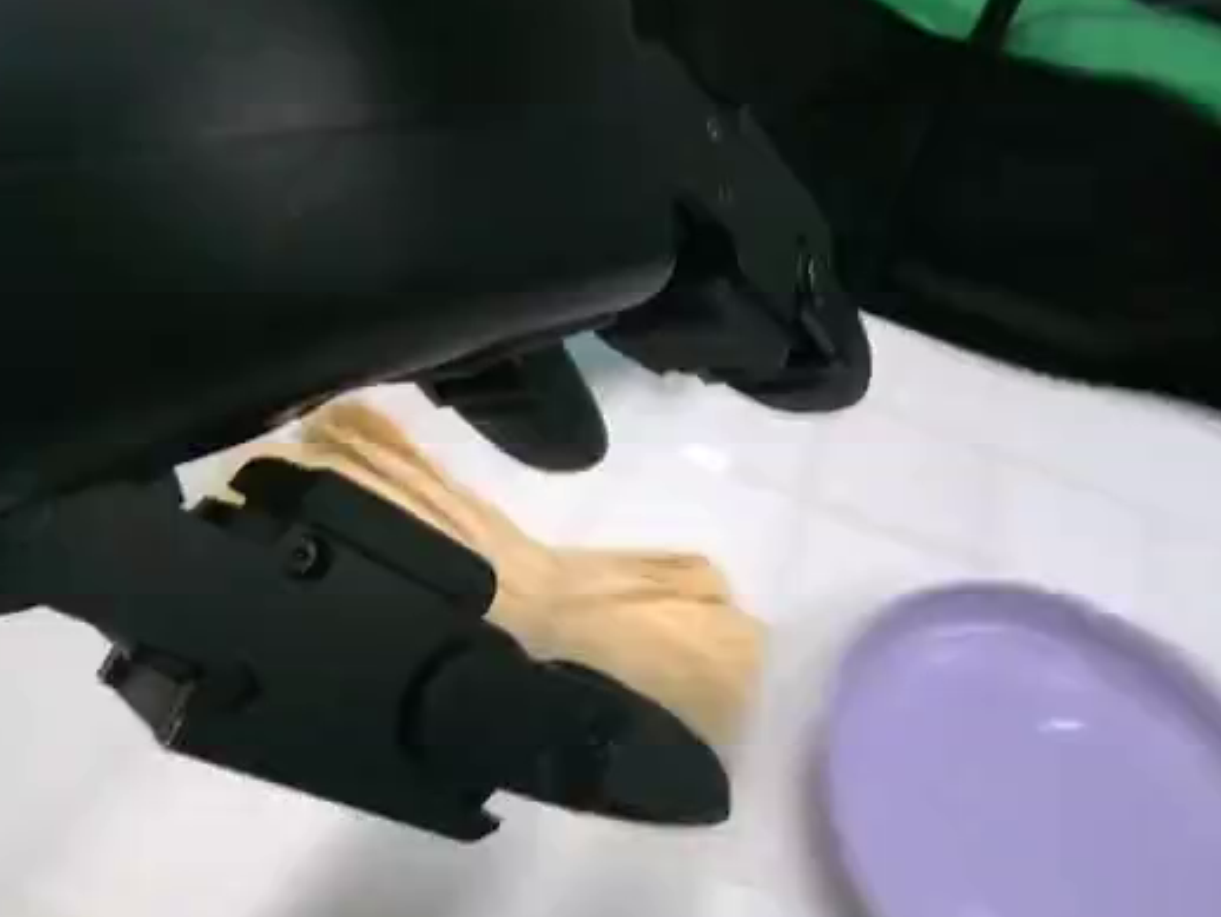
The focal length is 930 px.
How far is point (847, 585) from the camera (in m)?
0.406
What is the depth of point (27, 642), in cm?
29.0
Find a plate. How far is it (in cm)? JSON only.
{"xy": [1080, 838], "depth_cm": 34.5}
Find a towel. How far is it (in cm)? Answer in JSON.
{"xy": [621, 625], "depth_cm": 35.7}
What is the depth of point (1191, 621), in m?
0.454
